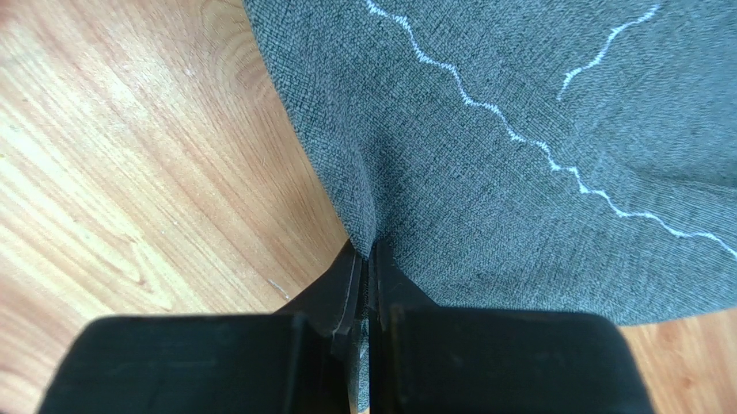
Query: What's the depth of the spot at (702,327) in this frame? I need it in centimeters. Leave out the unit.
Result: 21
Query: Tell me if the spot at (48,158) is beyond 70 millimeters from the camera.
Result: Yes
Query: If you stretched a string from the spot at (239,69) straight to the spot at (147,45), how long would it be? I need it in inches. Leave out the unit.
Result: 1
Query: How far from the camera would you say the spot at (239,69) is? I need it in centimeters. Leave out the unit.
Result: 13
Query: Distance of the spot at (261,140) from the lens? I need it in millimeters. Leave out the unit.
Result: 134
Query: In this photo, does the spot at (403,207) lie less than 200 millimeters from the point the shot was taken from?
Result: Yes
